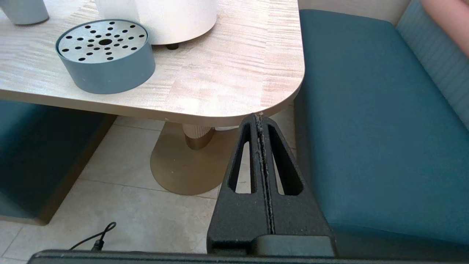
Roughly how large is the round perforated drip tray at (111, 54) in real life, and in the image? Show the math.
Actual size ≈ 11.2 cm
Opposite edges: (66, 66), (150, 45)
Size in the image = √((150 − 66)² + (66 − 45)²) = 87 px
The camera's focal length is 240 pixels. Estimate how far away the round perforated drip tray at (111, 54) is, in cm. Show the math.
Distance from the camera = focal length × actual size ÷ size in the image = 240 × 11.2 ÷ 87 = 30.9 cm
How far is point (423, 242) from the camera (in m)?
0.555
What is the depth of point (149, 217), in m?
0.972
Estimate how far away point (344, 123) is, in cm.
74.9
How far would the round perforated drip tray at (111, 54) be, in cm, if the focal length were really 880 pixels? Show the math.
Distance from the camera = focal length × actual size ÷ size in the image = 880 × 11.2 ÷ 87 = 113.3 cm
